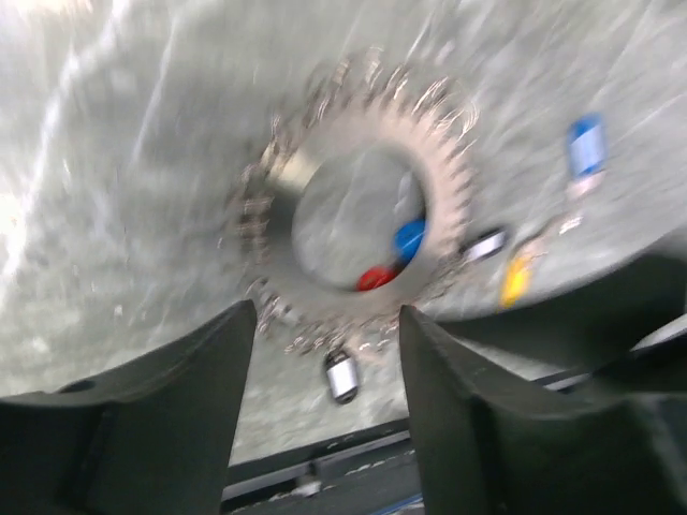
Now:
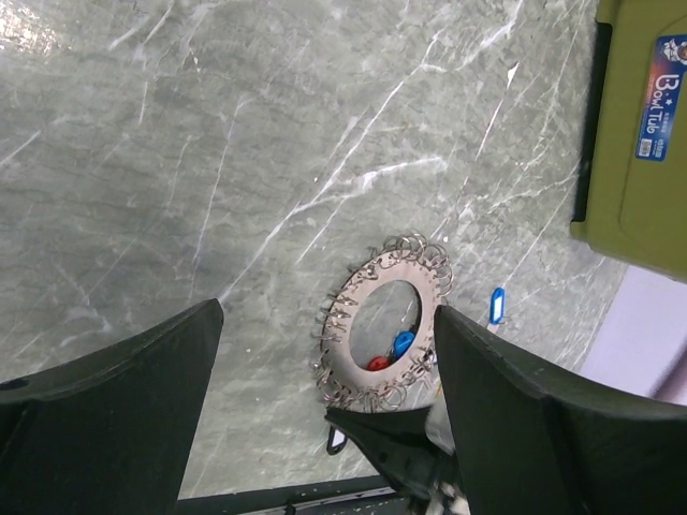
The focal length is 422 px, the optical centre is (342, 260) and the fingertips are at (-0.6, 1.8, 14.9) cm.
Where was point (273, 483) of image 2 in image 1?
[262, 451]
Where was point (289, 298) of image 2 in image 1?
[151, 219]
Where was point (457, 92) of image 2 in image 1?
out of view
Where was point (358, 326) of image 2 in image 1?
[313, 233]
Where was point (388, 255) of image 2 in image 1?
[322, 107]
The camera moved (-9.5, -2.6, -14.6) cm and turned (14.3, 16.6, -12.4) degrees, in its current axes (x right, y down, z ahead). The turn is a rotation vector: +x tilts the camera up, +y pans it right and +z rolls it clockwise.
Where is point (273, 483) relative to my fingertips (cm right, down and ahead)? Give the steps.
Same point in image 1: (262, 451)
Lens distortion: small
Without the rotation = (262, 451) rotated by (-14.3, -16.6, 12.4) degrees = (28, 591)
Disparity in x = 28 - 273 = -245 px
Pixels from centre = 28 - 342 = -314 px
Depth = (focal length * move right - pixels from centre * move ahead) / disparity = (422 * (-9.5) - (-314) * (-14.6)) / (-245) = (-4009 - 4584.4) / (-245) = -8593.4 / (-245) = 35.1 cm
Right of the camera ≈ -5.8 cm
Down from the camera ≈ 18.8 cm
Offset = (right, down, depth) - fingertips = (-5.8, 18.8, 35.1) - (-0.6, 1.8, 14.9) = (-5.2, 17.0, 20.2) cm
Between the fingers? no
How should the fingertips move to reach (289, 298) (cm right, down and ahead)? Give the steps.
Same point in image 1: (151, 219)
Lens distortion: small
Without the rotation = (151, 219) rotated by (-14.3, -16.6, 12.4) degrees = (-17, 264)
Disparity in x = -17 - 289 = -306 px
Pixels from centre = -17 - 342 = -359 px
Depth = (focal length * move right - pixels from centre * move ahead) / disparity = (422 * (-9.5) - (-359) * (-14.6)) / (-306) = (-4009 - 5241.4) / (-306) = -9250.4 / (-306) = 30.2 cm
Right of the camera = (x - centre x) * depth / focal length = (289 - 342) * 30.2 / 422 = -3.8 cm
Down from the camera = (y - centre y) * depth / focal length = (298 - 260) * 30.2 / 422 = 2.7 cm
Offset = (right, down, depth) - fingertips = (-3.8, 2.7, 30.2) - (-0.6, 1.8, 14.9) = (-3.2, 0.9, 15.3) cm
Between the fingers? no
